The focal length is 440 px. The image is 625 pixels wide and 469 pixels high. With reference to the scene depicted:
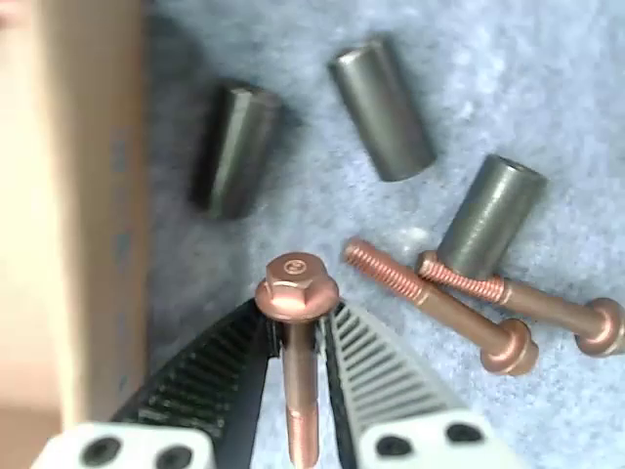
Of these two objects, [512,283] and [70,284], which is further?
[512,283]

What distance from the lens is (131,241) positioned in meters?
0.118

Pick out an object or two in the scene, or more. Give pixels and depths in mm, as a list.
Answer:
- copper bolt [298,289]: 111 mm

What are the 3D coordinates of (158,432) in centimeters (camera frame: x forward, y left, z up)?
(7.6, 2.6, -3.4)

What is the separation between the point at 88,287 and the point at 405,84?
0.084 metres

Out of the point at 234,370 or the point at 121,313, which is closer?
the point at 234,370

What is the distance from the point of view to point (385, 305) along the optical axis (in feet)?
0.501

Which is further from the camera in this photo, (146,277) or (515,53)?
(146,277)

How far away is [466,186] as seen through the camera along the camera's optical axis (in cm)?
13.3

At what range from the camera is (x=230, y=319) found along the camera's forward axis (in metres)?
0.113

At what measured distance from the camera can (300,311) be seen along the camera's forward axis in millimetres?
111

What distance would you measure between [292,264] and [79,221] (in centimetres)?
5.3

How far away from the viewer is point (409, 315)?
155 mm

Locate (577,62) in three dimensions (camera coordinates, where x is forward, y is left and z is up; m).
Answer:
(0.117, -0.070, 0.046)

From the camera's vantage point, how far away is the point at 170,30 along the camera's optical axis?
0.366 feet

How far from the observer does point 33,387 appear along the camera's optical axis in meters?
0.165

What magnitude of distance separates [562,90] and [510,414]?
0.126 meters

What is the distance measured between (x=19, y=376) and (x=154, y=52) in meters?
0.129
